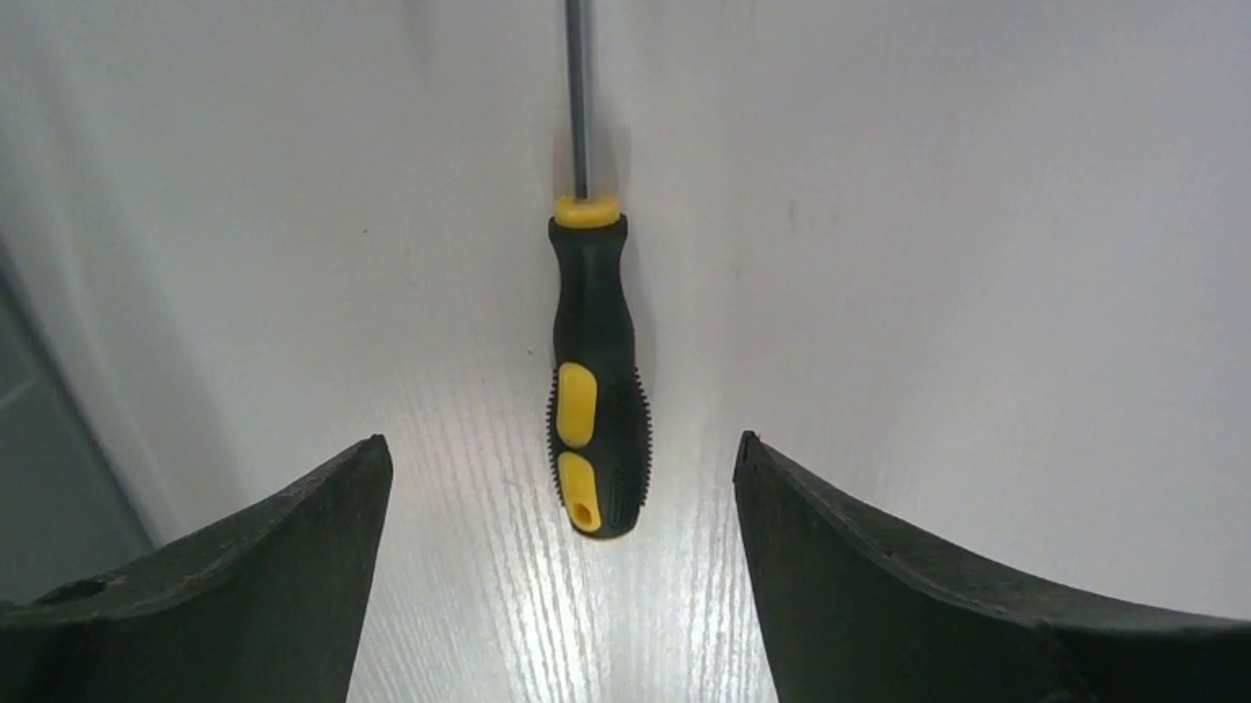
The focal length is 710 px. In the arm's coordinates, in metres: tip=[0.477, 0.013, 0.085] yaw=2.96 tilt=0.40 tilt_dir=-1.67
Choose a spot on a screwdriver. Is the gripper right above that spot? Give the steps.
Screwdriver: pixel (597, 403)
Spot straight below the gripper: (567, 355)
Offset right in the image ≈ 0.008 m
Offset up in the image ≈ -0.013 m
Image right, in the arm's axes = (cos(yaw), sin(yaw)) = (cos(2.96), sin(2.96)) = (-0.984, 0.181)
Image up, in the arm's axes = (-sin(yaw), cos(yaw)) = (-0.181, -0.984)
Move = offset right * image right + offset up * image up = 0.008 * (-0.984, 0.181) + (-0.013) * (-0.181, -0.984) = (-0.006, 0.014) m
Goal = tip + move = (0.477, 0.013) + (-0.006, 0.014) = (0.471, 0.027) m
Distance to move = sqrt((-0.006)^2 + 0.014^2) = 0.015 m
Lined up (within 0.02 m)? 0.015 < 0.02, so yes
